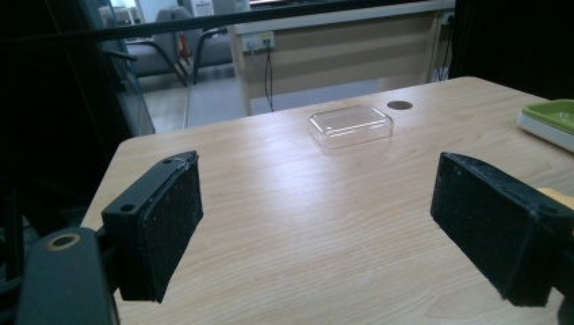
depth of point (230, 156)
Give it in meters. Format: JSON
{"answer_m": 0.494}
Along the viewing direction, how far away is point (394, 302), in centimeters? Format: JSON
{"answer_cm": 24.9}
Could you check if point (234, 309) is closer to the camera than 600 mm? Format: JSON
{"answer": true}
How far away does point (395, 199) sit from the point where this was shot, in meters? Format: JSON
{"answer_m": 0.360}
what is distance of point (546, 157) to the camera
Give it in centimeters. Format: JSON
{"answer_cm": 39.6}
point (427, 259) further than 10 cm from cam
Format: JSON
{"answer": true}
